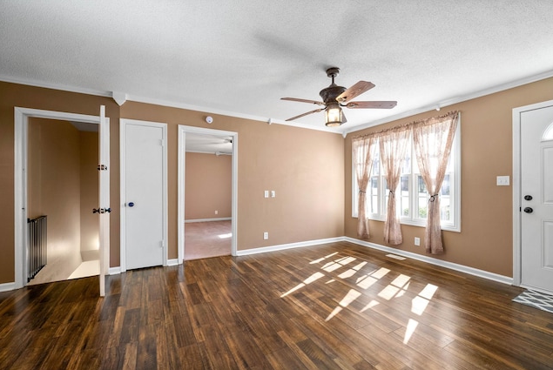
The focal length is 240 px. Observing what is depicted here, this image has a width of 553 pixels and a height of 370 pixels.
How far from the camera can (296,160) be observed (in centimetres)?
503

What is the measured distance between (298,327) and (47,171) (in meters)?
4.60

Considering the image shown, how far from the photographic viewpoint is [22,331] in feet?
6.82

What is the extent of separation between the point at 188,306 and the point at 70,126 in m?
4.64

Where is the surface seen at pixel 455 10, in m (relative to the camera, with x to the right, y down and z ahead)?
(1.34, -1.31, 1.82)

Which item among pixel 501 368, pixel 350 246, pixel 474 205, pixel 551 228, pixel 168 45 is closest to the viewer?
pixel 501 368

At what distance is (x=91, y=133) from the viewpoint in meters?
5.42

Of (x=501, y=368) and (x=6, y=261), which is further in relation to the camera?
(x=6, y=261)

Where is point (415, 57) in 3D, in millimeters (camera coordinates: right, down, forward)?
(1426, -1301, 2478)

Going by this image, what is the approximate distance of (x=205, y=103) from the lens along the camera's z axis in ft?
12.8

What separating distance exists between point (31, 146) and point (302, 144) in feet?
14.3

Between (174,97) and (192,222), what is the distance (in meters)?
5.73

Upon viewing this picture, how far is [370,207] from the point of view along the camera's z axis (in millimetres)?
5019

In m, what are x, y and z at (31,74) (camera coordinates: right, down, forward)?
(-2.88, -1.30, 2.86)

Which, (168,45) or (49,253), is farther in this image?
(49,253)

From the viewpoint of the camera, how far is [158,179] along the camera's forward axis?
376 cm

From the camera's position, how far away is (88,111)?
3.35 metres

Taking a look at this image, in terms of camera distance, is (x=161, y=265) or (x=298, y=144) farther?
(x=298, y=144)

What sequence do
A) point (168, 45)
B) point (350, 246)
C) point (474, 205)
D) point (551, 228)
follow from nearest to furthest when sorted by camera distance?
point (168, 45) → point (551, 228) → point (474, 205) → point (350, 246)

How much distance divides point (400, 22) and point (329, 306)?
2.67 metres

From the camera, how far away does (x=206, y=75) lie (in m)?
2.90

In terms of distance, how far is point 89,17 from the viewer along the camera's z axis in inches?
74.4

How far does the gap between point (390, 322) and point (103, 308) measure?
283 cm
